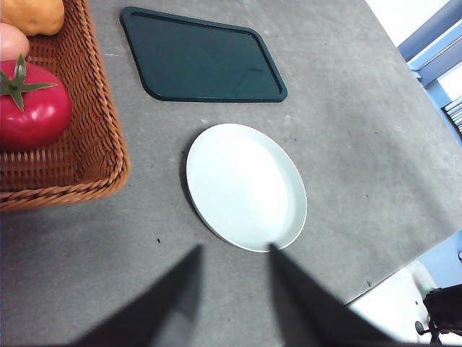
Aiming the tool tip at the tomato at pixel column 32, row 108 without moving forward requires 17.1 centimetres to the left and 2.6 centimetres up.
From the end effector fingertips to the brown wicker basket at pixel column 97, row 123 it is 25.5 centimetres.
From the current fingertip position, the orange-yellow fruit at pixel column 32, row 13 is reached by moving 21.3 centimetres to the left, 10.8 centimetres up and 27.3 centimetres forward.
The pale grey plate at pixel column 245, row 184 sits 32.5 centimetres from the gripper's fingertips.
